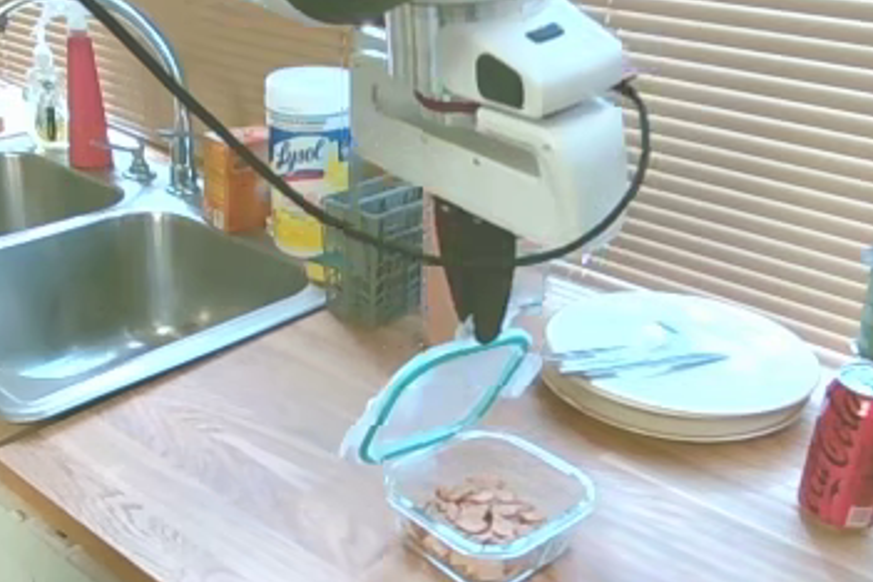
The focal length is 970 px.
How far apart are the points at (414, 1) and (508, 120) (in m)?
0.074
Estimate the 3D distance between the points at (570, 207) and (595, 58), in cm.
7.1
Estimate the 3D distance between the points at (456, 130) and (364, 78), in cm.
8.2
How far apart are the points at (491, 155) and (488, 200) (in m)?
0.028
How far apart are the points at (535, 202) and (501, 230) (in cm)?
6.3
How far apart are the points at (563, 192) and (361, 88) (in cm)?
17.4
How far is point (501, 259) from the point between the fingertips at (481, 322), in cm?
5.8
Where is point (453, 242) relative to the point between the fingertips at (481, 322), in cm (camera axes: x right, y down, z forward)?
-2.0, -4.7, -3.5
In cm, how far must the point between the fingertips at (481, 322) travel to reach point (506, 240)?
7.2
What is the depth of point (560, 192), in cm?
48.4
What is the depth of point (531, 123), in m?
0.473
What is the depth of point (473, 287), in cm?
60.6
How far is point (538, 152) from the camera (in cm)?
49.5
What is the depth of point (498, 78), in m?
0.468
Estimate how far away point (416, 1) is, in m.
0.476
